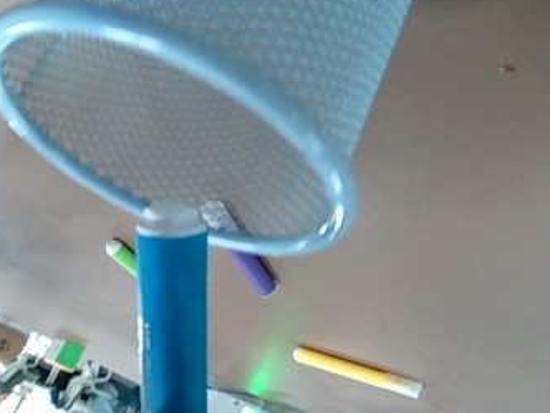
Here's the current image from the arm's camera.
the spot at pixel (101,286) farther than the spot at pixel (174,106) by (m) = 0.60
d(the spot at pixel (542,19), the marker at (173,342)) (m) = 0.15
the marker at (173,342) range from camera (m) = 0.13
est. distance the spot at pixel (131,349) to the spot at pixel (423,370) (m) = 0.74
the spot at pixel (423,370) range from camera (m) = 0.58
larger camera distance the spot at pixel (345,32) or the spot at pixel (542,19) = spot at pixel (542,19)
